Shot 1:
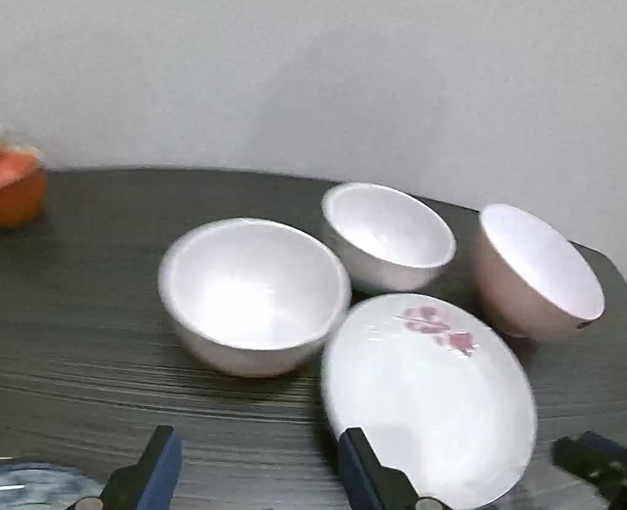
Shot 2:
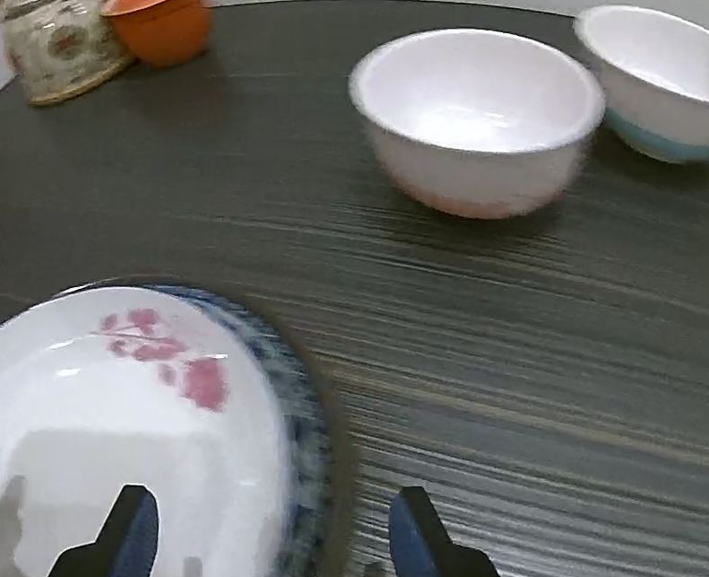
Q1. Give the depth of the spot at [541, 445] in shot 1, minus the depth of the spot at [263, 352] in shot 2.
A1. 2.1 in

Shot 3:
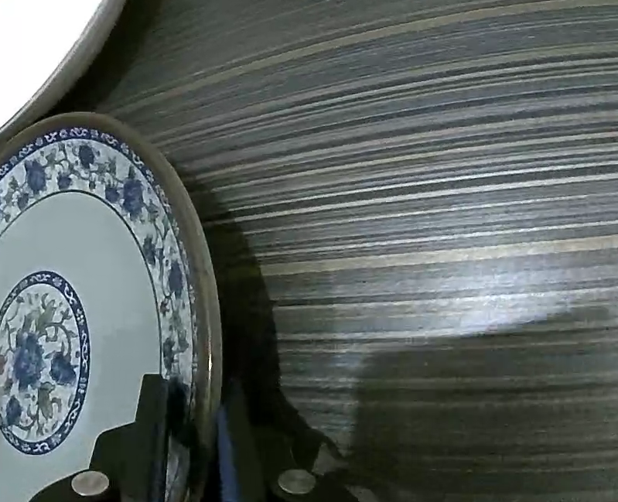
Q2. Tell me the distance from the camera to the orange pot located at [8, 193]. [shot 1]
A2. approximately 10.7 in

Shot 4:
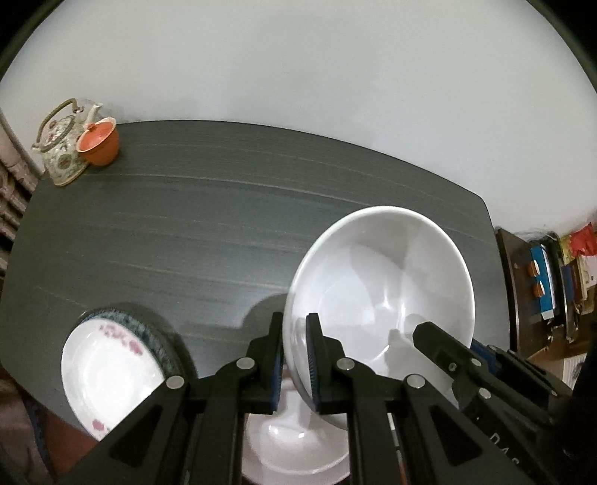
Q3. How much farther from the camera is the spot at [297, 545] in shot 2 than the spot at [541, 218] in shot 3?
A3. 1.8 in

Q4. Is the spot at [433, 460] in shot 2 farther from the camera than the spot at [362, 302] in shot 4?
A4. yes

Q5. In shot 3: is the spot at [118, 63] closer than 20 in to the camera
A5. yes

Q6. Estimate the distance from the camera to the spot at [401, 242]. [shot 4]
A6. approximately 5.2 in

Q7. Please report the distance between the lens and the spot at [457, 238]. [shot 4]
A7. approximately 14.4 in

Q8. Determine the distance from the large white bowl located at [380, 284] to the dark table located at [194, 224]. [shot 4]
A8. approximately 9.2 in

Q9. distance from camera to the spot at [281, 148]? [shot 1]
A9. approximately 16.8 in

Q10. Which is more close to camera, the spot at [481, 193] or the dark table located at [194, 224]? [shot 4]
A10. the dark table located at [194, 224]

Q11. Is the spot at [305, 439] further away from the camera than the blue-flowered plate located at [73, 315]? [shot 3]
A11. no

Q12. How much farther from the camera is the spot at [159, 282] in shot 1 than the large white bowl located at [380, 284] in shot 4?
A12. 6.1 in

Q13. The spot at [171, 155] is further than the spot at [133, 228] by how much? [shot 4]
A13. approximately 2.1 in

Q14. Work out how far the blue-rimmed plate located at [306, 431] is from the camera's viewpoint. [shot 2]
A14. approximately 7.0 in

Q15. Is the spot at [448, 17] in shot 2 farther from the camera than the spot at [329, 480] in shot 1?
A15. yes

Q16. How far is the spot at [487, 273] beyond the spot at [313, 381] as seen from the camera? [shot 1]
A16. approximately 1.8 in

